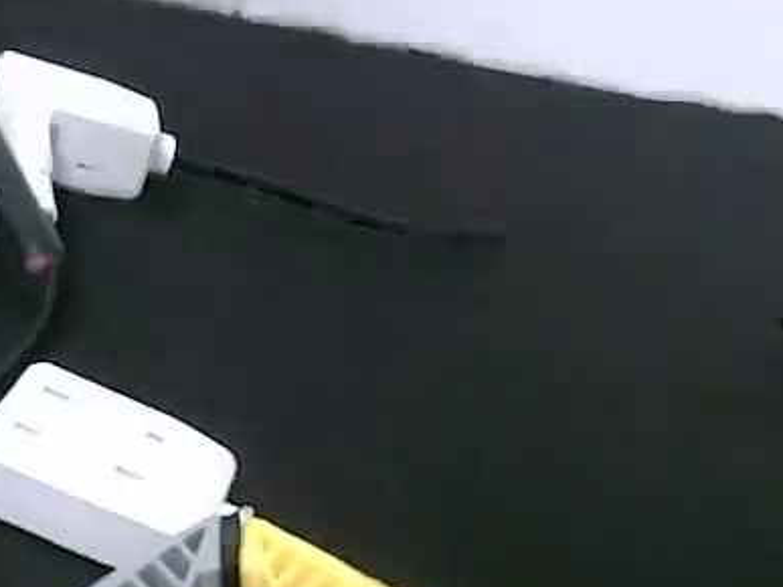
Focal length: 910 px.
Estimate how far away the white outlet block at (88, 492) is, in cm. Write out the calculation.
Actual span ~ 3.3 cm
Opposite edges: (65, 547), (130, 398)
Span in the image = sqrt((130 - 65)**2 + (547 - 398)**2) = 163 px
Distance = focal length * actual span / span in the image = 910 * 3.3 / 163 = 18.4 cm
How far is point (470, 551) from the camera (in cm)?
23.4
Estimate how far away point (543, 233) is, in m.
0.365
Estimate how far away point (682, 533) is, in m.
0.268
